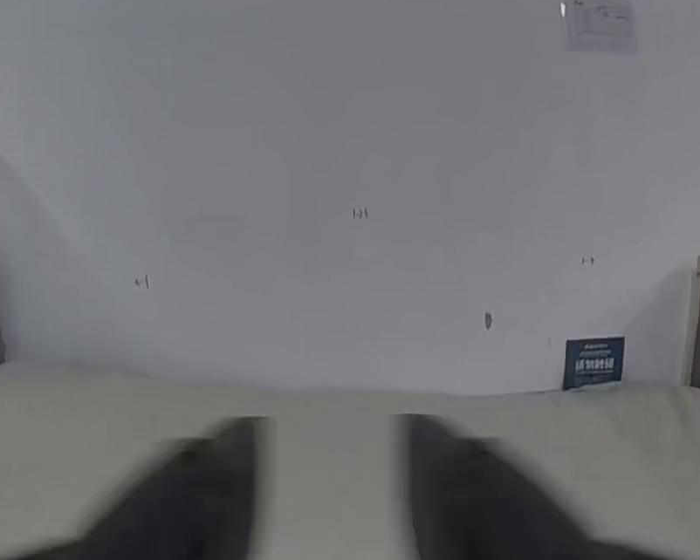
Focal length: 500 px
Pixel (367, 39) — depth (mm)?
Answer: Maybe 1194 mm.
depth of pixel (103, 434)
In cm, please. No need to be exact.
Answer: It's 96 cm away.
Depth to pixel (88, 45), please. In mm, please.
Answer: 1279 mm, roughly.
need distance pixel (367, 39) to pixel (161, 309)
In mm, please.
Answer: Somewhere around 960 mm.
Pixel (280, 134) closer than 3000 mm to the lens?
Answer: yes
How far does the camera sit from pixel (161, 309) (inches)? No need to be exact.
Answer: About 55 in.
